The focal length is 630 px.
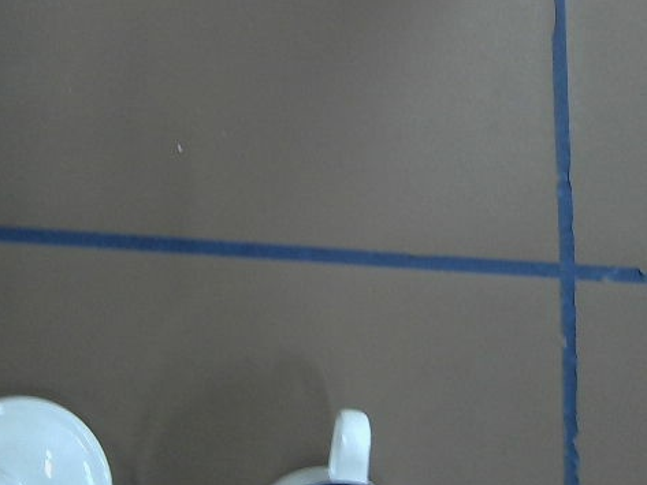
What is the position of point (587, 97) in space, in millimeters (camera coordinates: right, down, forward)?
(176, -97, 434)

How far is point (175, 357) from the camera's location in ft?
1.25

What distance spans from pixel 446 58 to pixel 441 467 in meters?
0.26

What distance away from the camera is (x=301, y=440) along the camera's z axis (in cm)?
37.6

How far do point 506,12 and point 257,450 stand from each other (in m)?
0.33

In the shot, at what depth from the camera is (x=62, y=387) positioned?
37.1 centimetres

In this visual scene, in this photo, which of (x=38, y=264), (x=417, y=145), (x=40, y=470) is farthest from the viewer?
(x=417, y=145)

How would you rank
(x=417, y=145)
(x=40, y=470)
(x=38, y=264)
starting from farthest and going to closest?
(x=417, y=145) → (x=38, y=264) → (x=40, y=470)

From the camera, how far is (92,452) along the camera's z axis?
35.8cm

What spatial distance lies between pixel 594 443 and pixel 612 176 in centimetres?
17.1

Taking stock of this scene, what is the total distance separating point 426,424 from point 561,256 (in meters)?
0.14

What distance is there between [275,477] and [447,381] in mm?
119

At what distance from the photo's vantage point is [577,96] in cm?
43.3

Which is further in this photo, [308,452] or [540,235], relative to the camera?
[540,235]

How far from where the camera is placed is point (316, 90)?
0.42m

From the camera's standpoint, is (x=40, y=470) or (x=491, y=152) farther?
(x=491, y=152)

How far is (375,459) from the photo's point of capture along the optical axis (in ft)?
1.24

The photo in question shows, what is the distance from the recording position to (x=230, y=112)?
413mm

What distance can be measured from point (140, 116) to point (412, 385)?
242 mm

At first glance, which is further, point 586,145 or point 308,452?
point 586,145

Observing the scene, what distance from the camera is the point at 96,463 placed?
35.7 centimetres

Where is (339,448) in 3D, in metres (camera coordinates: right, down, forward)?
(0.009, 0.108, 0.329)

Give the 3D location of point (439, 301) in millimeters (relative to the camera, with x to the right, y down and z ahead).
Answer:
(73, 37, 399)
